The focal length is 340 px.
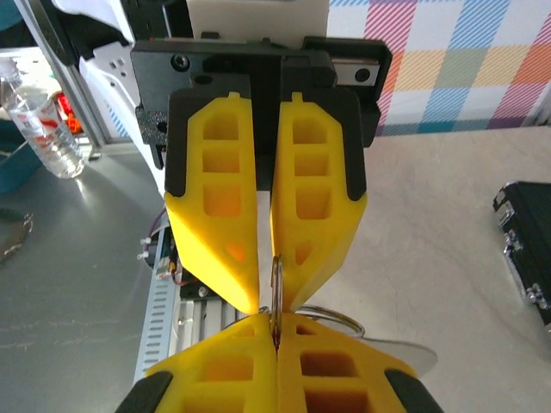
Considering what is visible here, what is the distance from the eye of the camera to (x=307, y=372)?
2.86 inches

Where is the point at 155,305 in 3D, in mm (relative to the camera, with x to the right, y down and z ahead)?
(-171, 143, 497)

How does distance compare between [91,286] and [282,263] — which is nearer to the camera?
[282,263]

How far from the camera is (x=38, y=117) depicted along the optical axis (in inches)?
22.64

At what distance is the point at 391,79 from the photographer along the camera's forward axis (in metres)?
0.707

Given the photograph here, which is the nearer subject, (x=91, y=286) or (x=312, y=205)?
(x=312, y=205)

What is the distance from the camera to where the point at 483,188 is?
0.637 m

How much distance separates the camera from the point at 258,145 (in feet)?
0.473

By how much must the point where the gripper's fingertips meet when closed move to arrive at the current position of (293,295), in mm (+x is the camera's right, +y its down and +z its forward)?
(4, -12, -4)

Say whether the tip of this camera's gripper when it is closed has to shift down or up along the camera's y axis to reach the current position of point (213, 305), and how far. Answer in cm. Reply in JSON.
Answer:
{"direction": "down", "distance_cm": 10.7}

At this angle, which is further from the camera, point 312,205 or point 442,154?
point 442,154

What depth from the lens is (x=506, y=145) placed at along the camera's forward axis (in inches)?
28.30

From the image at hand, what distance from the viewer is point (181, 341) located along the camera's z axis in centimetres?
46.1

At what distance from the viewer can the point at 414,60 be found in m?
0.679

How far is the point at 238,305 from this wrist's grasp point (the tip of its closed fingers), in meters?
0.013

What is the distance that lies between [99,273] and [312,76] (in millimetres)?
528

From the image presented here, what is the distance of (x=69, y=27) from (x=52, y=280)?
369 mm

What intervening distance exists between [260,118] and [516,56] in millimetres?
805

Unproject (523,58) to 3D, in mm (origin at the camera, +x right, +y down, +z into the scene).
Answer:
(523, -311, 696)

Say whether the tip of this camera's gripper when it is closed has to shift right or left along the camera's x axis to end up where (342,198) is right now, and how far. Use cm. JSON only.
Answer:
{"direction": "right", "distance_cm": 1.9}

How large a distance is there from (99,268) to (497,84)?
2.887 ft

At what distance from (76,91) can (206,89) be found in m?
0.669

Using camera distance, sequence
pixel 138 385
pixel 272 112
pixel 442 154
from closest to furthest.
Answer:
1. pixel 138 385
2. pixel 272 112
3. pixel 442 154

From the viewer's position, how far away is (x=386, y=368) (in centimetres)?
6.4

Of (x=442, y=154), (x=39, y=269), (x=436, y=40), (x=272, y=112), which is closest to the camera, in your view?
(x=272, y=112)

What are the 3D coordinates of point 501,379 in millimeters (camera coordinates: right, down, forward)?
(289, 215, 421)
